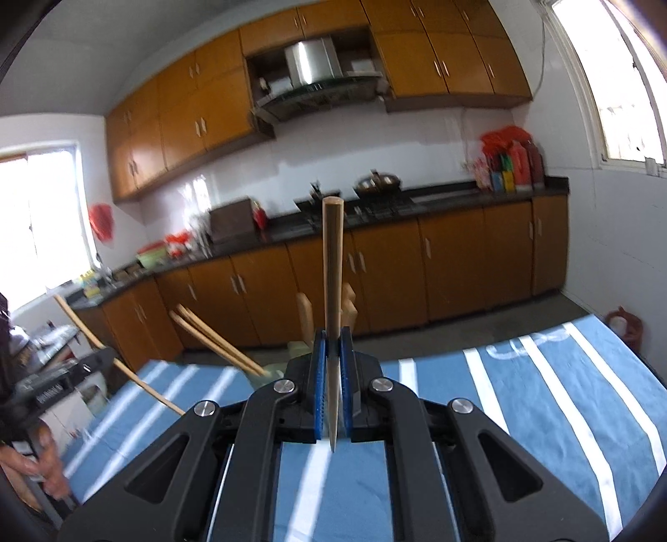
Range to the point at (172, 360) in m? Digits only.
1.67
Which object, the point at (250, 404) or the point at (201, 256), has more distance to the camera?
point at (201, 256)
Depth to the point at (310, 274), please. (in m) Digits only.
1.51
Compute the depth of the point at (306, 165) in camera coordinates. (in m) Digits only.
1.84
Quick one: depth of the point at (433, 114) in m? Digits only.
1.60
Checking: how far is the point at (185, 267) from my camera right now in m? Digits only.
1.59
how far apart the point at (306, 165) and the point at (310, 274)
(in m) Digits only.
0.89
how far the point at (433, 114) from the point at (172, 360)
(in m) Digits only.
2.79
